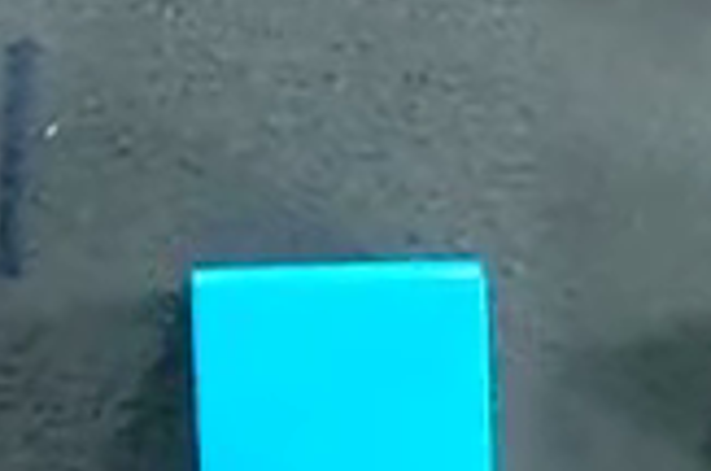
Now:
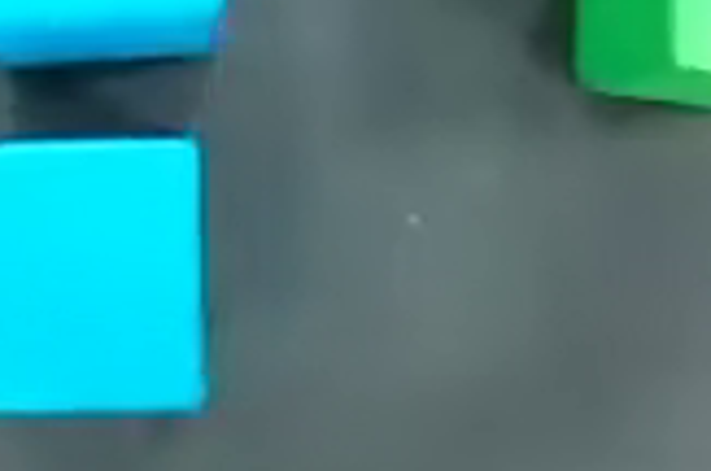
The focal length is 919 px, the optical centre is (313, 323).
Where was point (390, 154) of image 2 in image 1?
out of view
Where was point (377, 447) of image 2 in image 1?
out of view
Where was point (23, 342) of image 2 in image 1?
out of view
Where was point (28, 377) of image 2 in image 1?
out of view
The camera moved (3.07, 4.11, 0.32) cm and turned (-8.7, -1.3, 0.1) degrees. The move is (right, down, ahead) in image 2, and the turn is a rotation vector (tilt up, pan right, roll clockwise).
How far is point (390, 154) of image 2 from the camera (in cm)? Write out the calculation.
Same point in image 1: out of view, so can't triangulate
Depth ≈ 12.8 cm
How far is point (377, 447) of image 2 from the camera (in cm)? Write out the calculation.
Same point in image 1: out of view, so can't triangulate
Depth ≈ 13.4 cm
